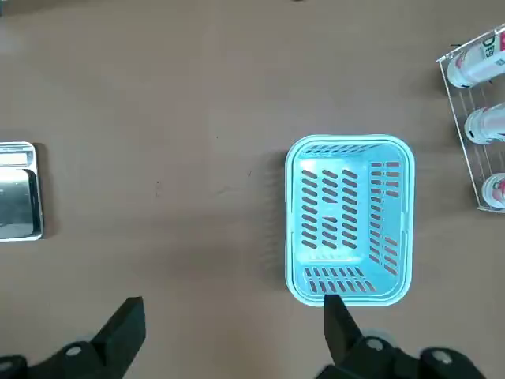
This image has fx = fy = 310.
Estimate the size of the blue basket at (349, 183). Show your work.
True size ~ 27.2 cm
Edges: (350, 136), (350, 305)
Size in pixels = 305 - 136 = 169 px
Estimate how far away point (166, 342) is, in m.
0.67
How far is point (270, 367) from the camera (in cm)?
66.3
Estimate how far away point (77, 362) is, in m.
0.09
